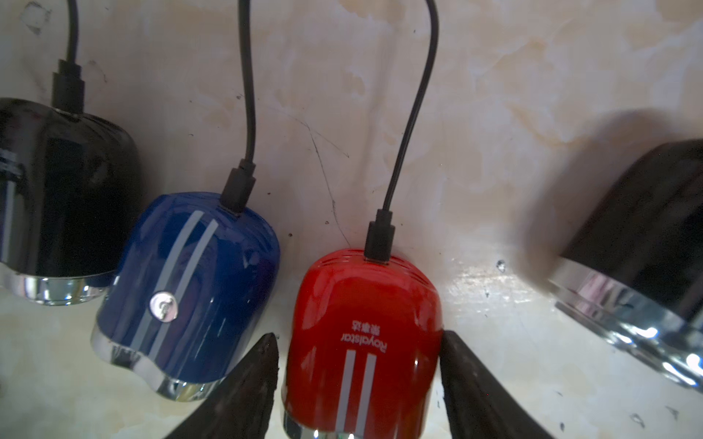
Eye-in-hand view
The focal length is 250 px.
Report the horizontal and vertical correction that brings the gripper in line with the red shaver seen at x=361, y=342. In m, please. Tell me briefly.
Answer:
Move the gripper 0.002 meters to the right and 0.016 meters up.
